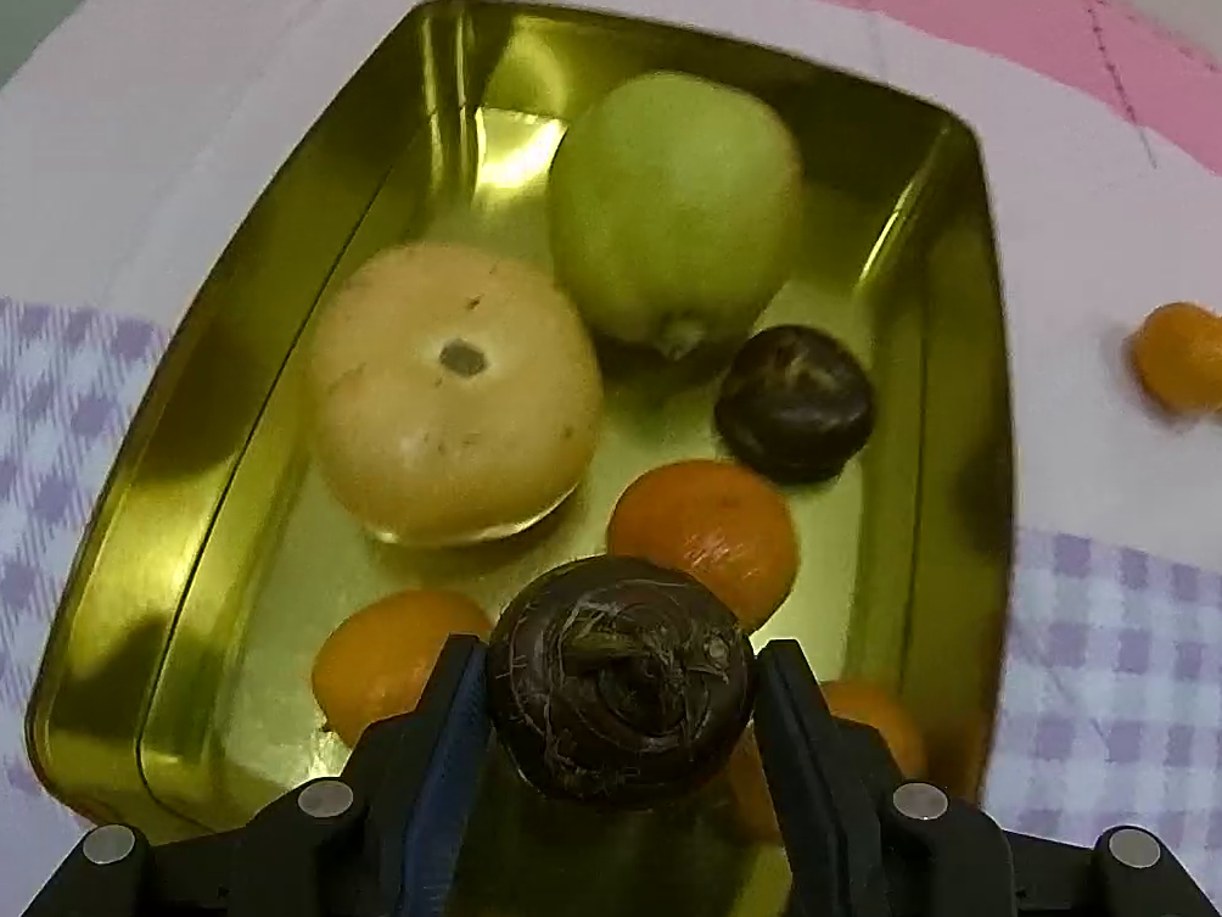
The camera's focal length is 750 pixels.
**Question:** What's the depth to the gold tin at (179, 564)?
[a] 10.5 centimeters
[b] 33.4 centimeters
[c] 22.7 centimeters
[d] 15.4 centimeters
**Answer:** d

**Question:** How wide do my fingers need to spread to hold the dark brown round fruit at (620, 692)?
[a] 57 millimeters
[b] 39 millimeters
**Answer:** b

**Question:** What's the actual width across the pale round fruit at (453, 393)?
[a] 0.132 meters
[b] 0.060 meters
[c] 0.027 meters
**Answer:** b

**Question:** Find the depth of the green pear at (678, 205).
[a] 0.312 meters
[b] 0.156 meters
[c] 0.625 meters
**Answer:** b

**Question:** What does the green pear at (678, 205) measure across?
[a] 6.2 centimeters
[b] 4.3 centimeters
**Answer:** a

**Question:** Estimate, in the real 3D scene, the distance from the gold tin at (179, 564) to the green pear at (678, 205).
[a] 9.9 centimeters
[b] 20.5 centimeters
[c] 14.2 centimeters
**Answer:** c

